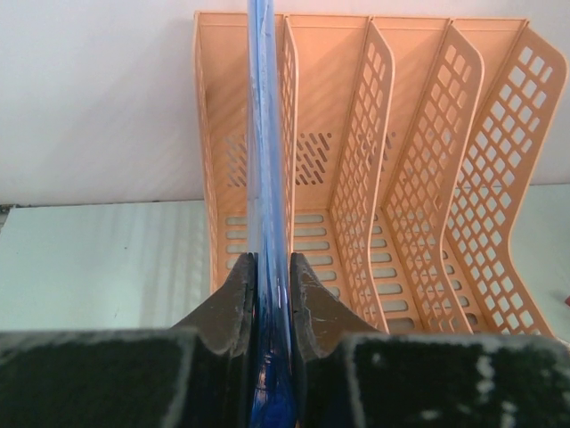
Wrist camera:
Checking the spot at (485, 316) against the spot at (418, 24), the one with less depth is the spot at (418, 24).
The spot at (186, 75) sits 42 centimeters from the camera.
The depth of the spot at (109, 61) is 40 centimeters.
